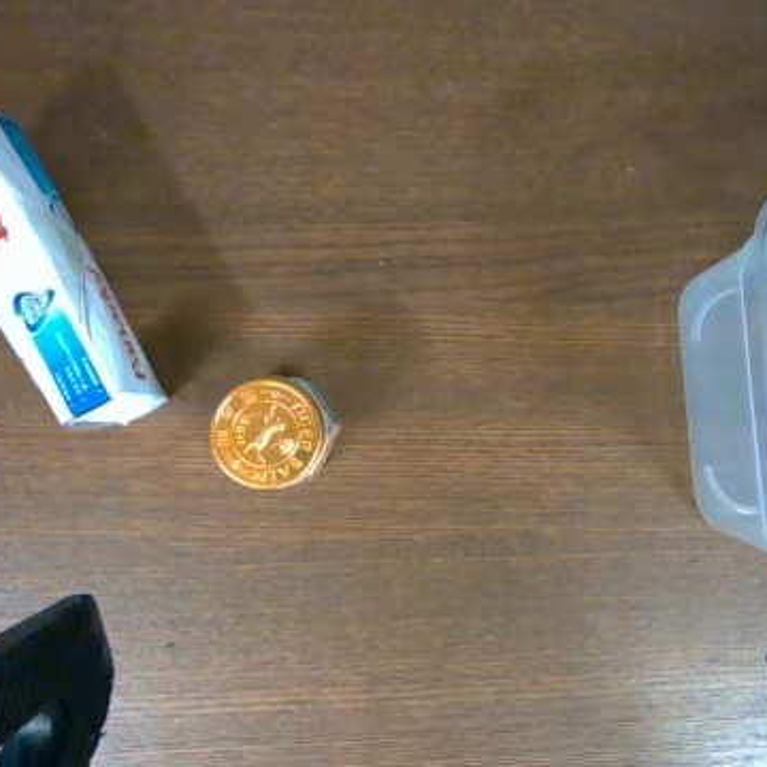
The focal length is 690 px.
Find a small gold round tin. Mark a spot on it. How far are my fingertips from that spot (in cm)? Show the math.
Where the fingertips would meet: at (443, 631), depth ~ 9.5 cm
Small gold round tin: at (273, 425), depth ~ 23.9 cm
Forward = object depth - fingertip depth = 23.9 - 9.5 = 14.4 cm
Right of the fingertips ~ -6.0 cm
Down from the fingertips ~ -2.0 cm
Straight-line distance = sqrt(forward**2 + right**2 + down**2) = sqrt(14.4**2 + (-6.0)**2 + (-2.0)**2) = 15.7 cm
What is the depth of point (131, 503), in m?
0.287
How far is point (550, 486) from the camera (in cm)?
29.7
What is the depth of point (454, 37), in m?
0.308
